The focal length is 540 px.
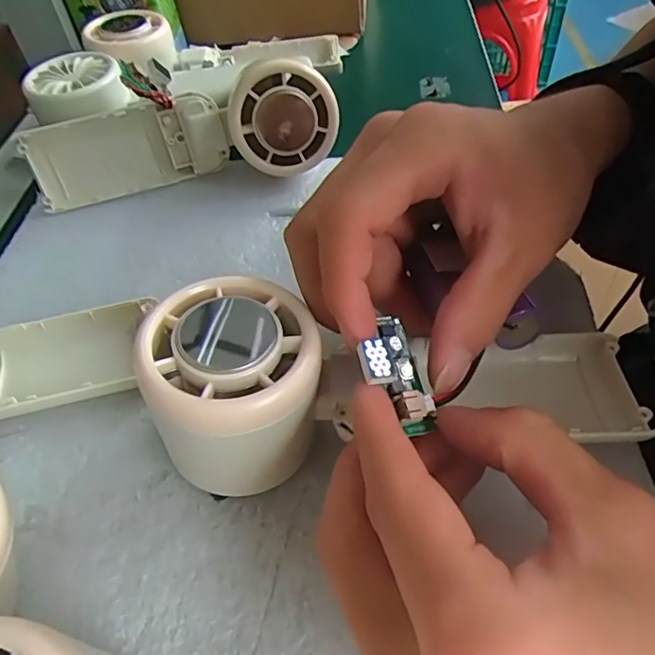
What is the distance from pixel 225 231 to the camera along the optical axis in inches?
10.83

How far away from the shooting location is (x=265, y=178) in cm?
28.9

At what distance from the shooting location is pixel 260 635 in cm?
16.0

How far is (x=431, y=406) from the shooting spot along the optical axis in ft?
0.51

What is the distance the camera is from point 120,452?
0.660 feet

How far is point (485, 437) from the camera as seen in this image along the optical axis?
13.7 cm

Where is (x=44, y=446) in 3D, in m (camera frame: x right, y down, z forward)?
(-0.108, 0.045, 0.205)

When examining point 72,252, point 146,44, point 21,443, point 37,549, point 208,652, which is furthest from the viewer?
point 146,44

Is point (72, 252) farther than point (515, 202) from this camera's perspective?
Yes

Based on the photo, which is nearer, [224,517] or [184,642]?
[184,642]

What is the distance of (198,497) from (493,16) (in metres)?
1.28

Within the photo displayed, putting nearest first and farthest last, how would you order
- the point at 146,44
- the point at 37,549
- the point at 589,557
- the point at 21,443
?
the point at 589,557 < the point at 37,549 < the point at 21,443 < the point at 146,44

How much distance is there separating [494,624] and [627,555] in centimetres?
3.5

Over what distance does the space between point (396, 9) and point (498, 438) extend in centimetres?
85.2

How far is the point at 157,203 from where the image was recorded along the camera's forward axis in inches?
11.58

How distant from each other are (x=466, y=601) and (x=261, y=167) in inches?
9.32

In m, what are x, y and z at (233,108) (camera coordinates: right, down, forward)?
(-0.047, -0.109, 0.269)

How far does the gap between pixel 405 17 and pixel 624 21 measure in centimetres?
190.7

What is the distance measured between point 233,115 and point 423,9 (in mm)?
742

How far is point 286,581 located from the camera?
0.17 m

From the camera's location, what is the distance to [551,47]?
1.64 metres

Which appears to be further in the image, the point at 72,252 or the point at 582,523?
the point at 72,252

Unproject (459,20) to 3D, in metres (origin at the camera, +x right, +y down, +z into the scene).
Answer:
(0.226, -0.526, 0.926)
